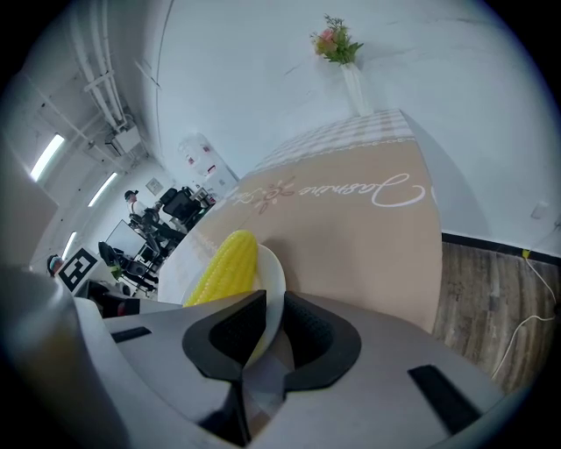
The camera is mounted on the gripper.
**Question:** What's the z-distance of the spot at x=342, y=267 from the camera (cm)?
**Answer:** It's about 9.9cm away.

**Question:** Say which is nearer to the lens: the spot at x=396, y=196 or the spot at x=186, y=117.
**Answer:** the spot at x=396, y=196

**Question:** I'm wondering how far the spot at x=189, y=117 is from the spot at x=221, y=203. Measure in cm.
**Answer:** Roughly 138.0cm.

**Question:** distance from camera to the spot at x=189, y=117 (cm)?
**Answer:** It's about 99.5cm away.

**Question:** How far does the camera sit from the spot at x=301, y=150 (cm)?
**Answer:** Approximately 38.9cm.

